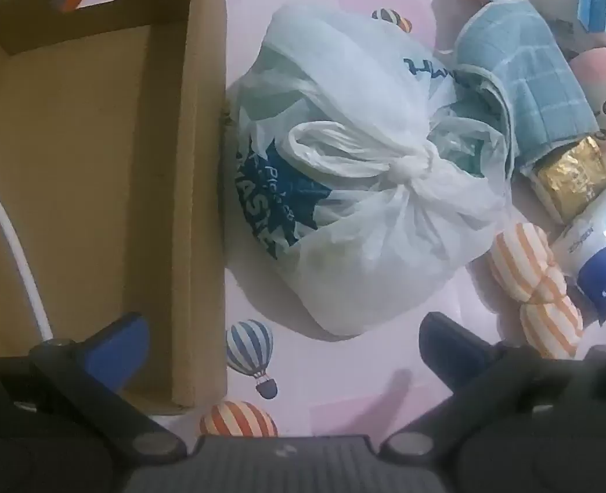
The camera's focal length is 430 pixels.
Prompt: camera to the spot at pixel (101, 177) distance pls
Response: Around 0.345 metres.

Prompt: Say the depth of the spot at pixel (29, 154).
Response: Around 0.353 metres.

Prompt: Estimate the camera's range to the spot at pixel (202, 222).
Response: Around 0.251 metres.

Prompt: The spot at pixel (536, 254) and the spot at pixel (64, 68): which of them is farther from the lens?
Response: The spot at pixel (64, 68).

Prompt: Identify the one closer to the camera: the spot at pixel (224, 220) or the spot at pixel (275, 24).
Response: The spot at pixel (275, 24).

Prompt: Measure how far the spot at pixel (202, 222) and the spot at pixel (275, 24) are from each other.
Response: Around 0.151 metres.

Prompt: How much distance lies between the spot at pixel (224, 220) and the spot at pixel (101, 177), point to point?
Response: Around 0.122 metres.

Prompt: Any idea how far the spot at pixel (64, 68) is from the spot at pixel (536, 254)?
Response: Around 0.478 metres.

